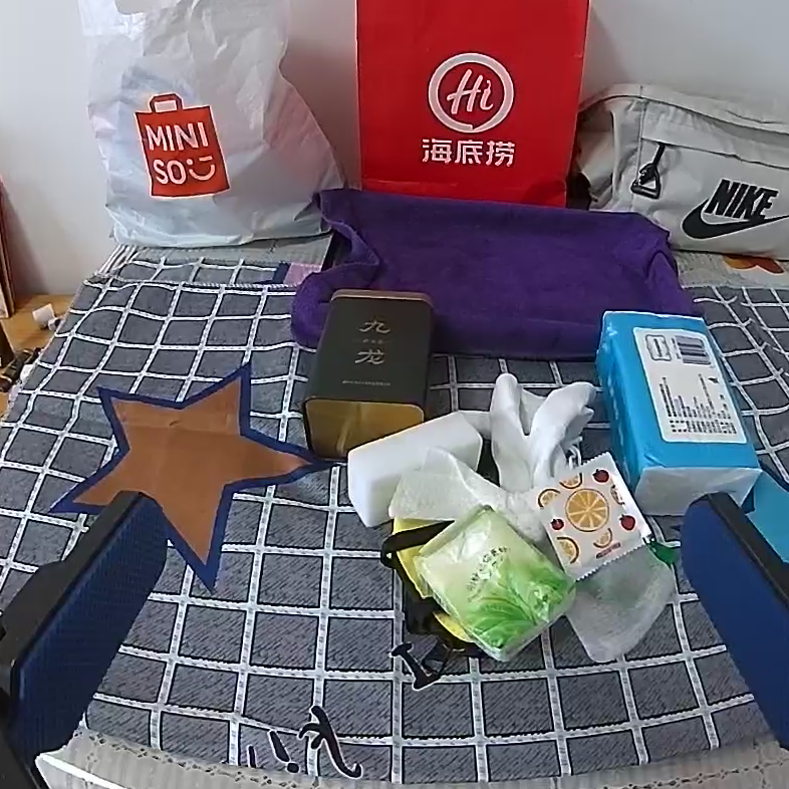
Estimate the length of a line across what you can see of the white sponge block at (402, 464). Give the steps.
Physical span: about 8.7 cm
Edge pixels: (349, 497), (470, 423)
Apparent span = sqrt((470 - 349)^2 + (497 - 423)^2) = 142 px
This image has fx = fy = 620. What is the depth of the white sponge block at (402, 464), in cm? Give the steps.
Distance from the camera = focal length * physical span / apparent span = 620 * 8.7 / 142 = 38.0 cm
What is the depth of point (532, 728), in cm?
27.3
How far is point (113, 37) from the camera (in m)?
0.467
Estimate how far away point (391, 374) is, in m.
0.402
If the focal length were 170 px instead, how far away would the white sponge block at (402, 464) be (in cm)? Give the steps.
Distance from the camera = focal length * physical span / apparent span = 170 * 8.7 / 142 = 10.4 cm
